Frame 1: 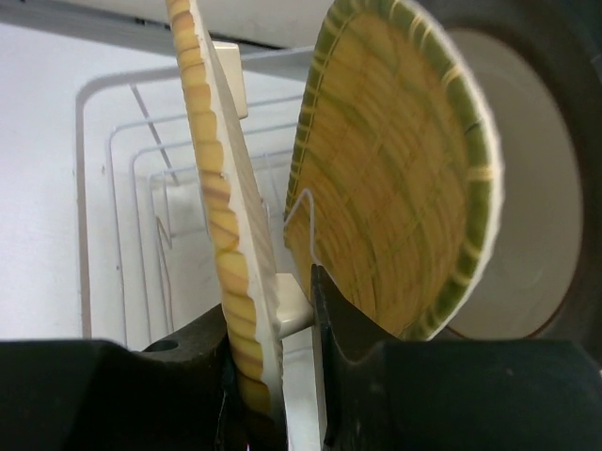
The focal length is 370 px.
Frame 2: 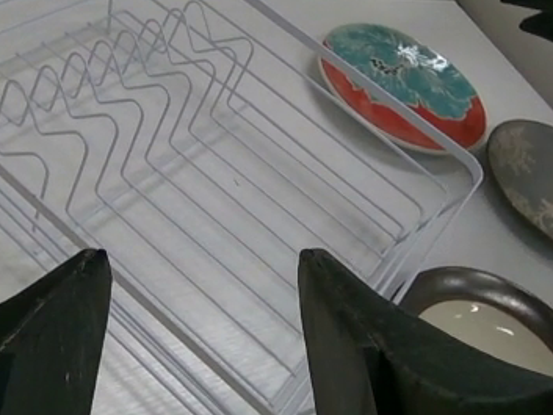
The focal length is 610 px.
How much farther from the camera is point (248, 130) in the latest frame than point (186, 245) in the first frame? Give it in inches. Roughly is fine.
12 inches

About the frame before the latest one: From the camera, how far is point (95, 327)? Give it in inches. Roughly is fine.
About 11 inches

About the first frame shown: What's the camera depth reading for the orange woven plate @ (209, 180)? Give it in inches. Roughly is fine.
About 3 inches

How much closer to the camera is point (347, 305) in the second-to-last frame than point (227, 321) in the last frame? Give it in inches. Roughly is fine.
15 inches

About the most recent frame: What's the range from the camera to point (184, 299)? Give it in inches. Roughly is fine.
About 19 inches

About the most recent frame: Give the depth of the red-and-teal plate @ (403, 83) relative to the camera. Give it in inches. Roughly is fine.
About 30 inches

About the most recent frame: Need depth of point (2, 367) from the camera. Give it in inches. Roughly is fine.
About 3 inches

